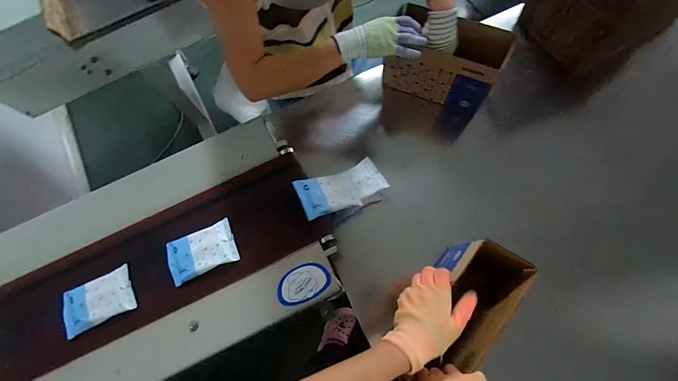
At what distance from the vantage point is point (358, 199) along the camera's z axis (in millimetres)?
639

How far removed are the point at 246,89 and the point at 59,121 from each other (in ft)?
4.48

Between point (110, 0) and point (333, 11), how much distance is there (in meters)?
0.81

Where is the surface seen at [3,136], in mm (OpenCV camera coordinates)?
(-1408, -228, 1269)

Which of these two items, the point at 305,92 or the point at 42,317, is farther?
the point at 305,92

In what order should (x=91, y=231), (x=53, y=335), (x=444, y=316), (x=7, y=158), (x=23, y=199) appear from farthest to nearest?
(x=23, y=199) > (x=7, y=158) > (x=91, y=231) > (x=53, y=335) > (x=444, y=316)

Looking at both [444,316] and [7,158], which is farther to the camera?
[7,158]

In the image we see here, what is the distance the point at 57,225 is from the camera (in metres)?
0.67

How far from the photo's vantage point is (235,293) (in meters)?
0.57

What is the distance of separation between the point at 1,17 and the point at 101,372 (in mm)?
1241

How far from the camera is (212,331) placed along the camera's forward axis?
0.56 meters

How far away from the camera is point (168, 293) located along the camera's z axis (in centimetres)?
57.6

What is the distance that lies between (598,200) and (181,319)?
1195 millimetres

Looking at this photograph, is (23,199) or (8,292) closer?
(8,292)

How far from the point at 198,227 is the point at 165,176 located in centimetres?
16.9

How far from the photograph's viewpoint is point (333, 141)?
85.5 cm

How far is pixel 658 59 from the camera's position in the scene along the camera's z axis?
79.0 cm

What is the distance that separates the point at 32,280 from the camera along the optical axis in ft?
1.98

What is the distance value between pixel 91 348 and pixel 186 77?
122.5cm

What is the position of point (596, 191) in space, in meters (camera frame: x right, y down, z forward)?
(0.786, 0.003, 0.924)

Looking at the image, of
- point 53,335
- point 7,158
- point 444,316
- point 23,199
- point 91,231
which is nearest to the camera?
point 444,316

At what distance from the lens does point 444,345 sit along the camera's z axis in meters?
0.39

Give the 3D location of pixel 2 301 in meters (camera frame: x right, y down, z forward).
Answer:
(-0.655, 0.216, 0.589)
